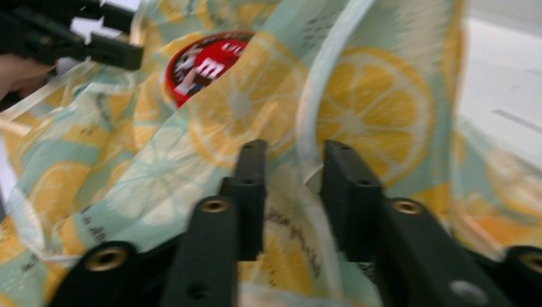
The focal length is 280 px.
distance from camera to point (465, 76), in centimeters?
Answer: Roughly 22.5cm.
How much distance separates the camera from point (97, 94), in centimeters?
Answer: Roughly 22.9cm.
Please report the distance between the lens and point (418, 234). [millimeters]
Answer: Roughly 62mm.
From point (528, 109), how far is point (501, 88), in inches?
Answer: Roughly 1.0in.
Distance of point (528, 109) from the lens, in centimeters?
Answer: Roughly 19.7cm.
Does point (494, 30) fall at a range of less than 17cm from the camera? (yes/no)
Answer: No.
